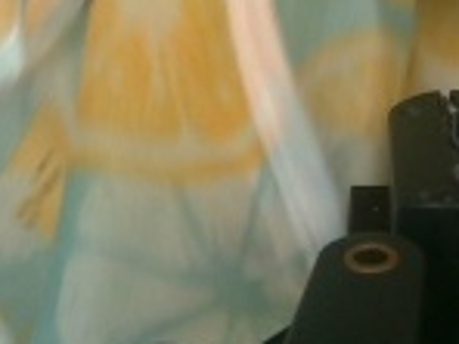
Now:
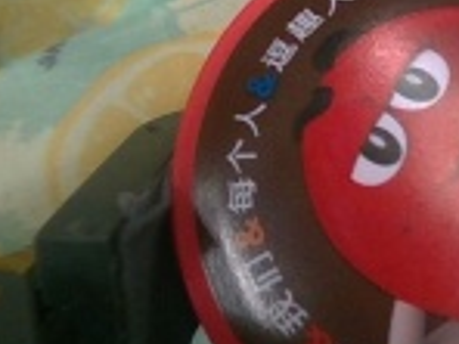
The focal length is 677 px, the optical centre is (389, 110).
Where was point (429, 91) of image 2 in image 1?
out of view
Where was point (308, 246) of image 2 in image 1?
out of view
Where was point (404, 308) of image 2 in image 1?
out of view
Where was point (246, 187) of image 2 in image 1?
out of view
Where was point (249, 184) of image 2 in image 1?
out of view
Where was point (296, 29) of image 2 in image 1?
out of view
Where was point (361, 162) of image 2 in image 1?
out of view
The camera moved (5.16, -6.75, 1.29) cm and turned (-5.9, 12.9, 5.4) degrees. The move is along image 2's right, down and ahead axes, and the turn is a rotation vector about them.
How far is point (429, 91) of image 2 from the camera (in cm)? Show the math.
In image 1: out of view, so can't triangulate
Depth by eye ≈ 6.3 cm
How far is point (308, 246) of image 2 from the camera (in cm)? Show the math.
In image 1: out of view, so can't triangulate
Depth by eye ≈ 6.0 cm
